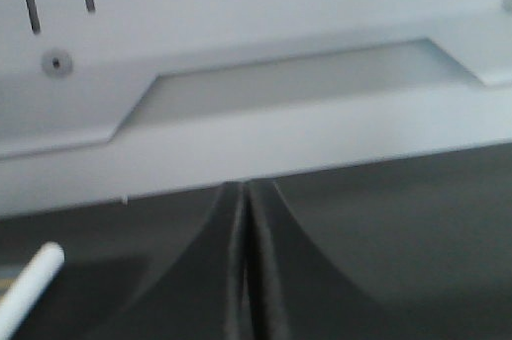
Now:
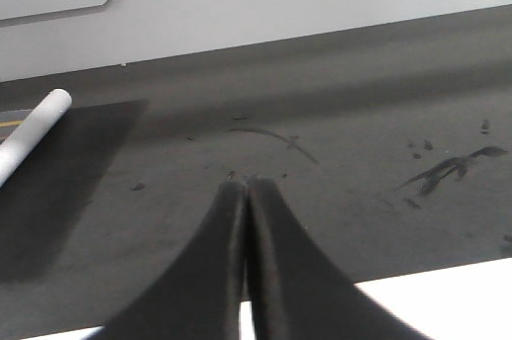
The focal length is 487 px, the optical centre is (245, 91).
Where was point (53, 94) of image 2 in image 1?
[45, 251]
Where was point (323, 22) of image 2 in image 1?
[337, 156]
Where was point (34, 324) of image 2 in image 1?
out of view
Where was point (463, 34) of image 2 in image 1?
[491, 178]
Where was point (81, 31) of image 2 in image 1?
[82, 166]
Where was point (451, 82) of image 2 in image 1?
[488, 252]
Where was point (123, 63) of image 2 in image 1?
[124, 199]
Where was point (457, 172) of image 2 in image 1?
out of view
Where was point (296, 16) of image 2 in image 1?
[309, 150]
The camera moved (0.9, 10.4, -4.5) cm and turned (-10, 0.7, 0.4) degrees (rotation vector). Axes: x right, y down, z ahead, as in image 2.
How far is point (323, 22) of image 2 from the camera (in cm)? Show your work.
Same point in image 1: (337, 156)
Lens distortion: small
Corrected for the turn = (337, 156) rotated by (10, -0.7, -0.4) degrees = (330, 70)
Disparity in y = 70 - 22 = 48 px
Pixels from centre = 70 - 91 = -21 px
Depth = (focal length * move down - pixels from centre * move ahead) / disparity = (487 * 10.4 - (-21) * (-4.5)) / 48 = (5064.8 - 94.5) / 48 = 4970.3 / 48 = 103.5 cm
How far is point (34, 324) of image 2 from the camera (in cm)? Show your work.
Same point in image 1: out of view, so can't triangulate
Estimated depth ≈ 37.1 cm
